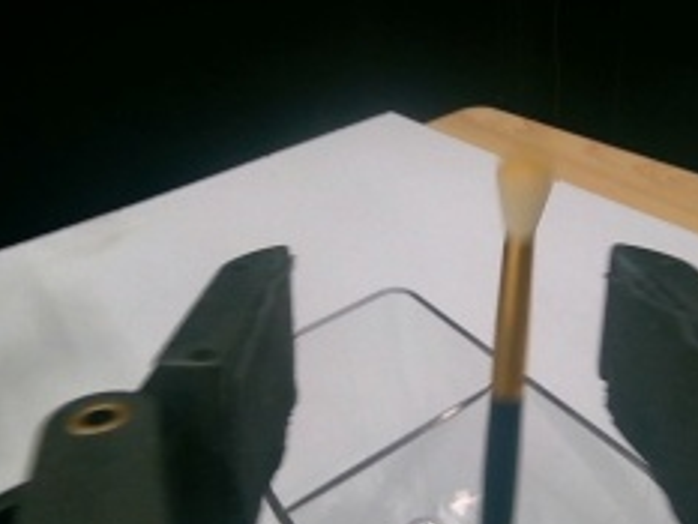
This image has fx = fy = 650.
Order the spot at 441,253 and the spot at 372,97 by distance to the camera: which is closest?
The spot at 441,253
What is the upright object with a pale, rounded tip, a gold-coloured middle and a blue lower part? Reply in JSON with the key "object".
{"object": "brush"}
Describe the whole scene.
Two dark gripper fingers reach in from the left and right, with a brush standing upright between them. Below is a clear container with straight edges on a white surface, and there is a light wooden edge behind it. The background is very dark.
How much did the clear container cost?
I can't tell its price from the photo.
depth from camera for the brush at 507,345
104 mm
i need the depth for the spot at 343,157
517 mm
